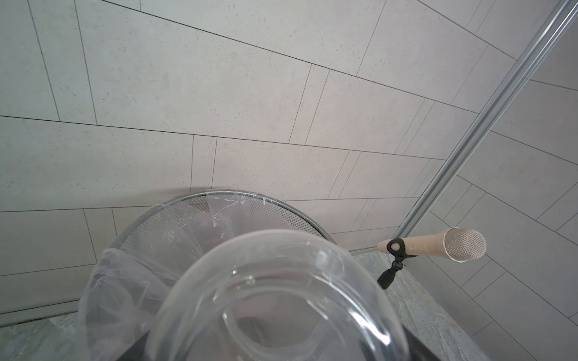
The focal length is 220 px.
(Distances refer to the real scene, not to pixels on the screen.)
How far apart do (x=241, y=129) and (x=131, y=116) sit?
161 millimetres

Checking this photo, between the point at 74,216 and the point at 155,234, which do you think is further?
the point at 74,216

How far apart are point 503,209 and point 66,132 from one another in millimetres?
941

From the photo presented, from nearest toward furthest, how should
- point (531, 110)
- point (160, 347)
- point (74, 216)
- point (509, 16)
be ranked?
point (160, 347), point (74, 216), point (509, 16), point (531, 110)

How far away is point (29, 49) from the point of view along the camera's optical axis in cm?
24.3

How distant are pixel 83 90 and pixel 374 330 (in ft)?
1.273

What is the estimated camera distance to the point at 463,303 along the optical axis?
0.681m

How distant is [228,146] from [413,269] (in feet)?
2.301

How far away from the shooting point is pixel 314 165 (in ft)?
1.632

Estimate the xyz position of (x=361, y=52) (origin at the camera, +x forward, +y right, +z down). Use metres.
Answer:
(0.406, 0.123, -0.205)

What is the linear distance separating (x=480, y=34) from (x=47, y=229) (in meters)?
0.870

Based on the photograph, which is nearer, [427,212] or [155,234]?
[155,234]

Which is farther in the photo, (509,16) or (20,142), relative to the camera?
(509,16)

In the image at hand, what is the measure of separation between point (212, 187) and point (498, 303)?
806 millimetres

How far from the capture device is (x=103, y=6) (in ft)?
0.826

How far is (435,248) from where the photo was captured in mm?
378

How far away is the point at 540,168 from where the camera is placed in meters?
0.570

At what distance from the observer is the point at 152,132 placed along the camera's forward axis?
0.334m

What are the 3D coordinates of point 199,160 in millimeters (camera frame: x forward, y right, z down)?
(385, -158, -32)

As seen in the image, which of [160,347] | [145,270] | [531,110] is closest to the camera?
[160,347]

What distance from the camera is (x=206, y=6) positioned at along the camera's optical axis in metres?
0.284

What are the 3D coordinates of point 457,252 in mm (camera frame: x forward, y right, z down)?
(342, 252, 102)

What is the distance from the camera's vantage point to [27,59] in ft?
0.805
